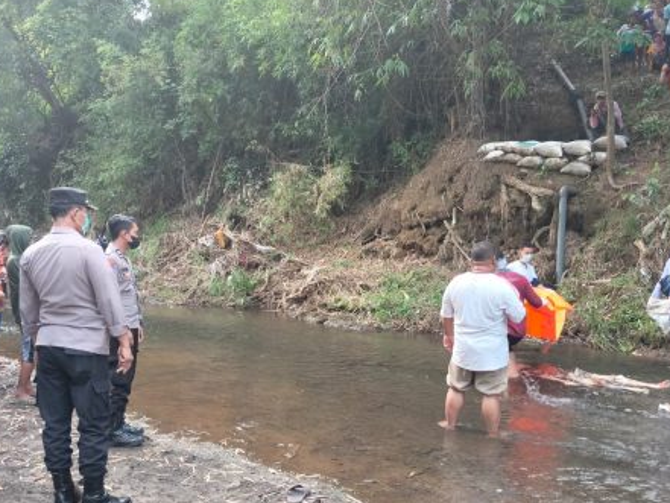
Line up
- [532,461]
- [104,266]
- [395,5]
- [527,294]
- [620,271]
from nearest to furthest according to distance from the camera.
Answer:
[104,266] < [532,461] < [527,294] < [620,271] < [395,5]

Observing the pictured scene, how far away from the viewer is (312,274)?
14921 millimetres

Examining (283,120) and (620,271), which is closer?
(620,271)

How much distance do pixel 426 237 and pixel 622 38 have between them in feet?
18.3

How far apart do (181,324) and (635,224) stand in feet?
27.4

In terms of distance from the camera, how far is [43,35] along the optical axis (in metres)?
23.1

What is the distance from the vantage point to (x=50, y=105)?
26.4 meters

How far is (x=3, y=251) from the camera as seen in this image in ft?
20.7

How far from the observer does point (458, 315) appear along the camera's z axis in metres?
6.55

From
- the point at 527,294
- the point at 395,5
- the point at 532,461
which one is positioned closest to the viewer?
the point at 532,461

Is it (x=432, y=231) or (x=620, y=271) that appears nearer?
(x=620, y=271)

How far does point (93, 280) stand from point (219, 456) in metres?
2.13

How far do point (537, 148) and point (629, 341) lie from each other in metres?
4.82

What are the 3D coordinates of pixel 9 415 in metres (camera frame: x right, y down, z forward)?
(-3.08, 1.55, 6.69)

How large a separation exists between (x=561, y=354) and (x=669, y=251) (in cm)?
281

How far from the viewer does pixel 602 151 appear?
45.4 feet

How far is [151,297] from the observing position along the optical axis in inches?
691

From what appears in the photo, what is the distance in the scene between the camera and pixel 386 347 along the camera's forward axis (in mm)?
11008

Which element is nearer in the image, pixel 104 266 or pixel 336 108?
pixel 104 266

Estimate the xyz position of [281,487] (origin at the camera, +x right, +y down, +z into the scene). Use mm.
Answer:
(-373, 1647, 4988)

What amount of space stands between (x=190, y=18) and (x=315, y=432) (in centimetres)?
1615

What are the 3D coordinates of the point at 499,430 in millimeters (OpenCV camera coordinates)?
(1509, 1650, 6608)

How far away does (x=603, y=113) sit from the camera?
49.0ft
